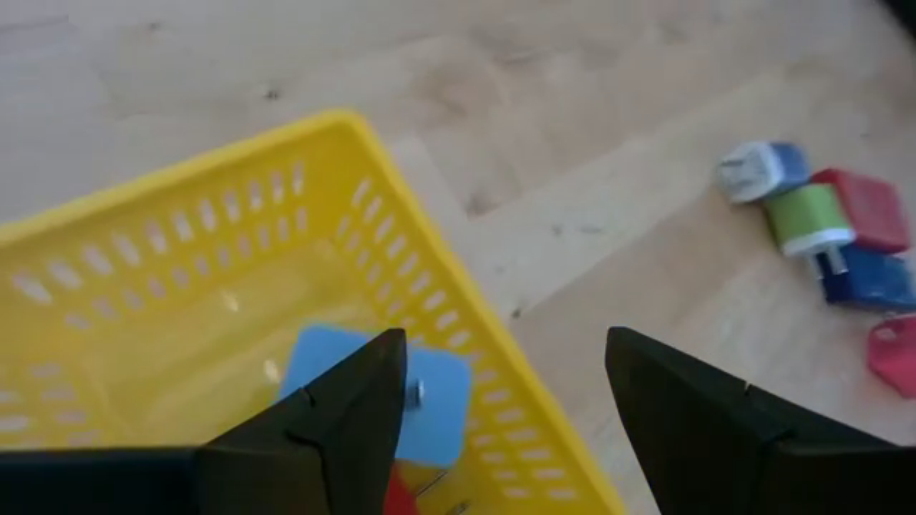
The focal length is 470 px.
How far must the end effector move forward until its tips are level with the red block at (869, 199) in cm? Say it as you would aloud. Eighteen centimetres.
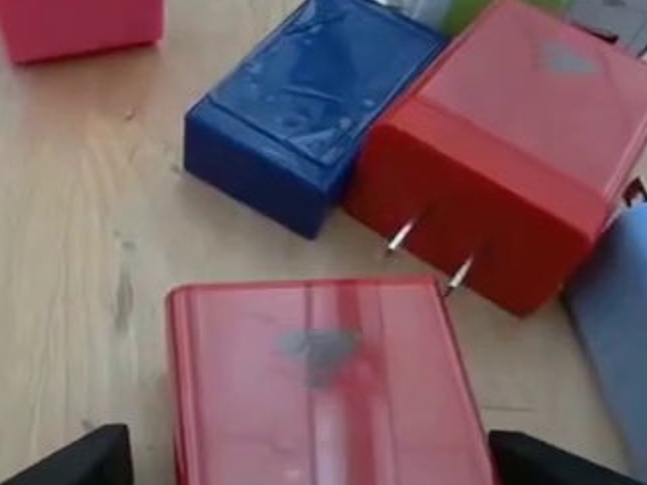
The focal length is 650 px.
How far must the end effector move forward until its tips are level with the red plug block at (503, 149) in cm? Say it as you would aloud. Three centimetres.
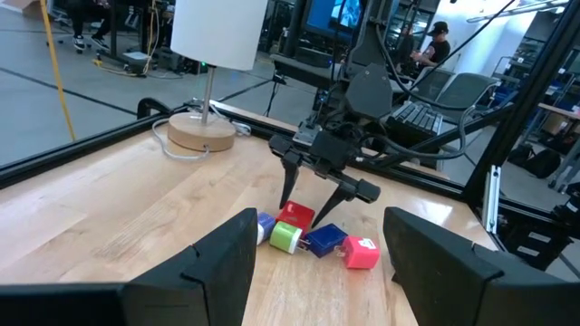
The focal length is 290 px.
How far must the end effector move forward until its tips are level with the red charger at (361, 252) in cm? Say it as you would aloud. Twenty-two centimetres.
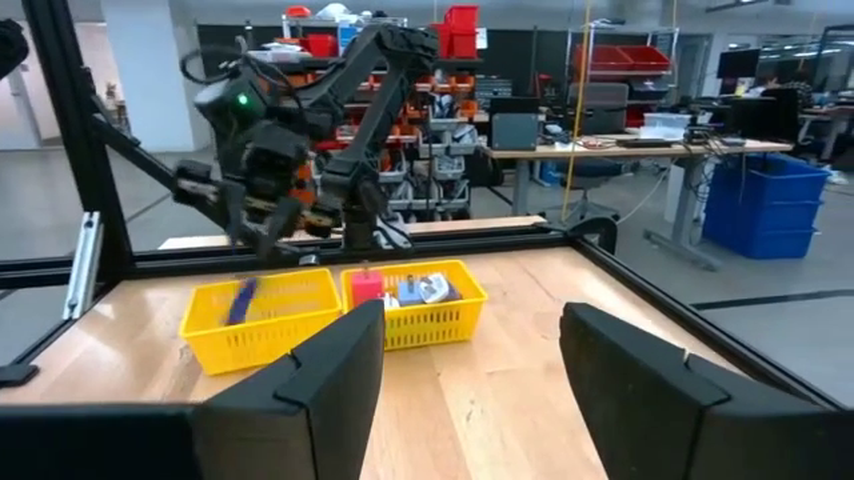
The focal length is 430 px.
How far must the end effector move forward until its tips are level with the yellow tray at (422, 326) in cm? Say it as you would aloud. Thirty centimetres.
